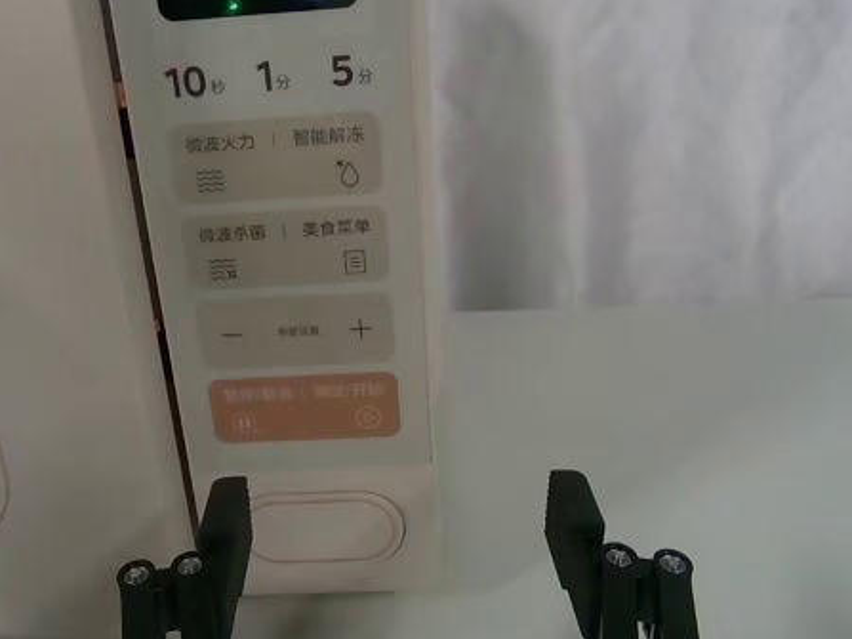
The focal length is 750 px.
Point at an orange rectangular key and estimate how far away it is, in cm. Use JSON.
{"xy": [304, 409], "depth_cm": 23.5}
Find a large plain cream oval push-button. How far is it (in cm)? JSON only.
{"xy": [323, 527], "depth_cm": 25.0}
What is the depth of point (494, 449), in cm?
35.6
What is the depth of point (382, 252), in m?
0.217
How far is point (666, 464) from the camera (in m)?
0.337
